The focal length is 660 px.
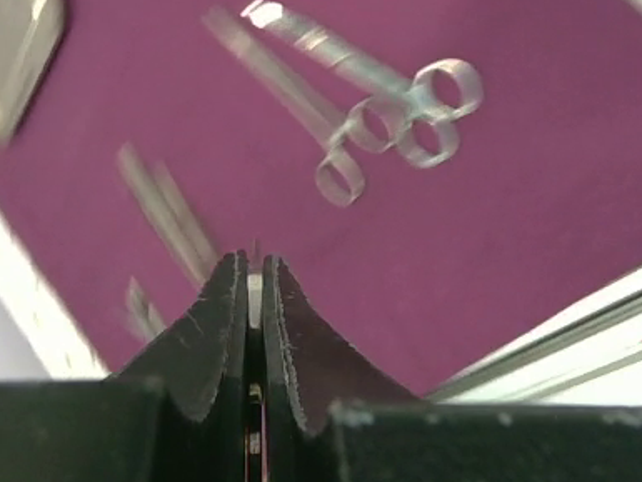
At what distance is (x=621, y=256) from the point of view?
282 millimetres

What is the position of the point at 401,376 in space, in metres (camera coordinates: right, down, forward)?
(0.046, 0.079, 0.399)

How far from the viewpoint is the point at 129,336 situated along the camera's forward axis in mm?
618

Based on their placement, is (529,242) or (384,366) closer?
(529,242)

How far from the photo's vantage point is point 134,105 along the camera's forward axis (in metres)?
0.46

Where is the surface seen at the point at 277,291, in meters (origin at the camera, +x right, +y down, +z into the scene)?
(-0.008, 0.009, 0.119)

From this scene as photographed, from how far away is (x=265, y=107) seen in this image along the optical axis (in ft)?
1.23

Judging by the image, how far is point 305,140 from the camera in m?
0.37

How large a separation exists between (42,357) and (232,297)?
806 mm

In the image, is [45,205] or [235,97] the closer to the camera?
[235,97]

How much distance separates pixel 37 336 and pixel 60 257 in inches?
8.13

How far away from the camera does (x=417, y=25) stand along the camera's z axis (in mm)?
294

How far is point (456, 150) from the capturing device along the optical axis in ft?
1.02

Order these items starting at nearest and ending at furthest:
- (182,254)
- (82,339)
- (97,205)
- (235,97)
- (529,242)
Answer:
(529,242)
(235,97)
(182,254)
(97,205)
(82,339)

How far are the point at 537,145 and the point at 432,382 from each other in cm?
15.9

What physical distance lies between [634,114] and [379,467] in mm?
257

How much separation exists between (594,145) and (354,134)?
12.0 cm

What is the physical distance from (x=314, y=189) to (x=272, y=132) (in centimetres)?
4.2

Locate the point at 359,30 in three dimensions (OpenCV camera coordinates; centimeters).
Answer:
(1.8, -10.2, 31.5)

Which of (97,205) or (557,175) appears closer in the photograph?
(557,175)

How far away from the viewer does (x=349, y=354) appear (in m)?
0.09

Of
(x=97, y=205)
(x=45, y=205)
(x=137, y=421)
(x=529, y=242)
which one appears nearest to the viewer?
(x=137, y=421)

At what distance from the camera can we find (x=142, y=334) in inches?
23.64
